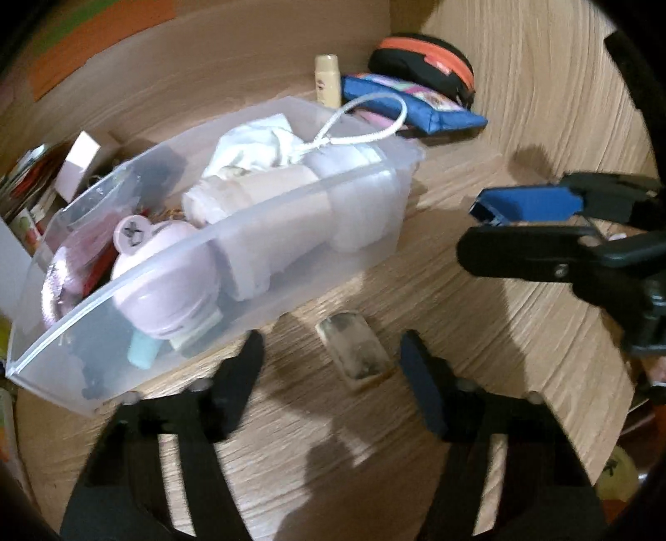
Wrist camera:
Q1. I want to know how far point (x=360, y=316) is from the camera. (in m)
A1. 0.14 metres

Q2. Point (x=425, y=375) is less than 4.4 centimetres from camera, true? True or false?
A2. False

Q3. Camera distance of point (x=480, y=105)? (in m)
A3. 0.25 metres

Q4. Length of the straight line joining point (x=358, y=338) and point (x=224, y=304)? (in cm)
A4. 7 centimetres

